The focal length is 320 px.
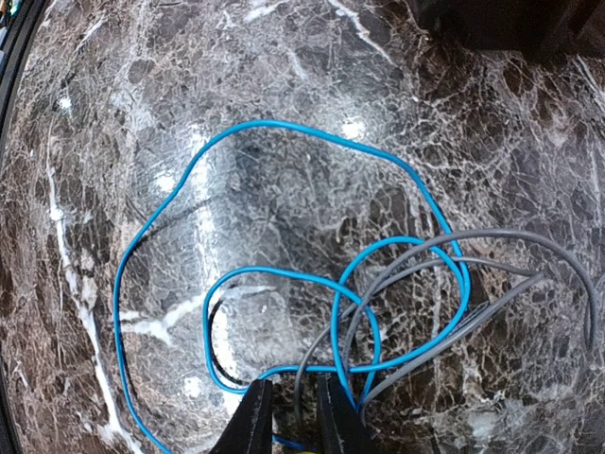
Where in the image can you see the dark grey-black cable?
(475, 235)

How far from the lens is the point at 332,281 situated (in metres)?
0.101

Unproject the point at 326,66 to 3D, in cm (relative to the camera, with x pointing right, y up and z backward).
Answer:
(1.3, 6.4, -11.7)

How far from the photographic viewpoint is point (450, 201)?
99 millimetres

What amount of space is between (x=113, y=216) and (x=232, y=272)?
6.2cm

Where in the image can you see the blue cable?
(285,125)

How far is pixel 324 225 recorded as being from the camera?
0.106 m

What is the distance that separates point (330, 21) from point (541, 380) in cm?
16.5

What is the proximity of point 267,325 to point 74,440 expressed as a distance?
0.408 feet

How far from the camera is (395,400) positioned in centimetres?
9.2

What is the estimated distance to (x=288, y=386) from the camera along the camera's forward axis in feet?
0.326

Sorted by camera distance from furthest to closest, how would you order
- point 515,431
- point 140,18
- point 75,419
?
point 140,18 → point 75,419 → point 515,431

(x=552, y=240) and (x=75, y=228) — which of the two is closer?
(x=552, y=240)

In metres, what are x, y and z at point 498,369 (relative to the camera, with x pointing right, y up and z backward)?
(0.068, -0.047, -0.086)

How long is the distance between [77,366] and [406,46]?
0.200 m

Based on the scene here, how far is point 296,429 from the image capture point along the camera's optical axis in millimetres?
96

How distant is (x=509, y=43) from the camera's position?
0.325 ft

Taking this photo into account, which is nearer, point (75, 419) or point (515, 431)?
point (515, 431)

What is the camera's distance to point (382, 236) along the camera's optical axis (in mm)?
102
